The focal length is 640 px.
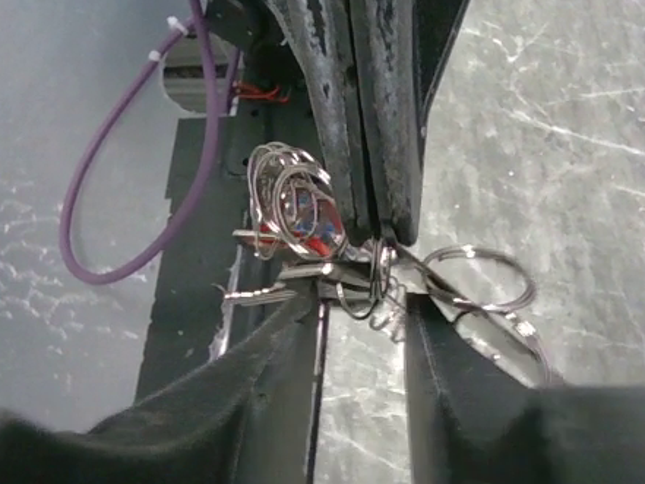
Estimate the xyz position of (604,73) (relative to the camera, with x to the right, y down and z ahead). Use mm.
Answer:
(205, -122, 439)

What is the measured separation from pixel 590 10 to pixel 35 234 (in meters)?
0.444

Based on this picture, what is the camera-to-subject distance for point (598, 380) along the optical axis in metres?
0.374

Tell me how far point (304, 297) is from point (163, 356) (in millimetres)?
316

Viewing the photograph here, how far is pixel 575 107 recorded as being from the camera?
43.5 cm

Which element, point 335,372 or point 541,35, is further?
point 541,35

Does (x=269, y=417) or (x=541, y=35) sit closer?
(x=269, y=417)

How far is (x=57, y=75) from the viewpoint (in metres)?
0.528

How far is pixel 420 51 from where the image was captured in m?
0.124

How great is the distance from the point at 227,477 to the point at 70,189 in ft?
1.497

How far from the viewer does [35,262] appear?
1.555 ft

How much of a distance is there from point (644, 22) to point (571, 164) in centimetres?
13.2

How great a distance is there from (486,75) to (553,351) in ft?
0.678

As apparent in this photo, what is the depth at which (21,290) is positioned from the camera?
469 millimetres

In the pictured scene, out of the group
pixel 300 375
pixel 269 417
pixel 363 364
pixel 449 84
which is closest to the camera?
pixel 269 417

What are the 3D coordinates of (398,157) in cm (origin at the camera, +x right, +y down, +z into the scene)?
(1.2, -1.3, 9.8)

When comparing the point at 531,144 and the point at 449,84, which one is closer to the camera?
the point at 531,144

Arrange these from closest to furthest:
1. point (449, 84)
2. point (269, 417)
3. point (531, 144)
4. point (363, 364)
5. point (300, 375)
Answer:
point (269, 417)
point (300, 375)
point (363, 364)
point (531, 144)
point (449, 84)

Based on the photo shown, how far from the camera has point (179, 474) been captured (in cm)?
5.4

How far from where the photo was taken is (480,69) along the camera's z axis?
460 millimetres

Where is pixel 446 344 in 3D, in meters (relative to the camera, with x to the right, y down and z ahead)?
(0.021, 0.017, 0.104)

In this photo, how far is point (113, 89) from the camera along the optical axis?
20.14 inches

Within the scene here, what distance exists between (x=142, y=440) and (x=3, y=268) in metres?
0.459
